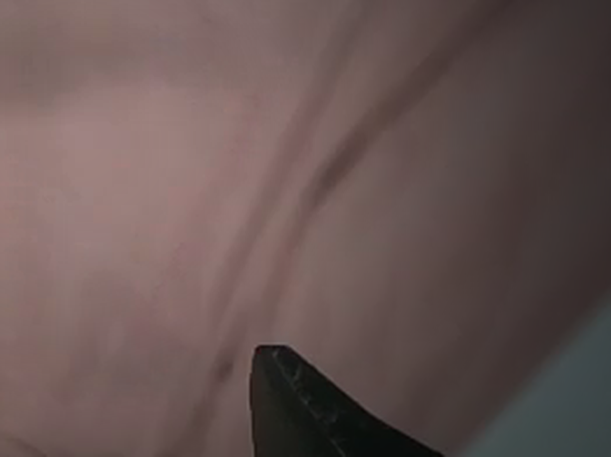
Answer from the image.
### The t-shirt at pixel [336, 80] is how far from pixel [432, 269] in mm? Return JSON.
{"answer_mm": 74}

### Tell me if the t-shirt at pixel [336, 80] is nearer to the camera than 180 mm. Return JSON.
{"answer": false}

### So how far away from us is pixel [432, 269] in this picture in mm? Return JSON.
{"answer_mm": 298}

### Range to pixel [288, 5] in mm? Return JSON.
{"answer_mm": 244}

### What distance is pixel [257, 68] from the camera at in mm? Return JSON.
{"answer_mm": 248}

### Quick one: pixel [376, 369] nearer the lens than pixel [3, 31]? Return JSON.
{"answer": false}

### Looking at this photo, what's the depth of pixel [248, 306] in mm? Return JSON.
{"answer_mm": 278}

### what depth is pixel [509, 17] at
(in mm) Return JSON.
{"answer_mm": 269}

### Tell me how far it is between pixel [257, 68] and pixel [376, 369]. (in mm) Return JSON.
{"answer_mm": 113}

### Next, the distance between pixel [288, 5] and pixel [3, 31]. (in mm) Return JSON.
{"answer_mm": 74}

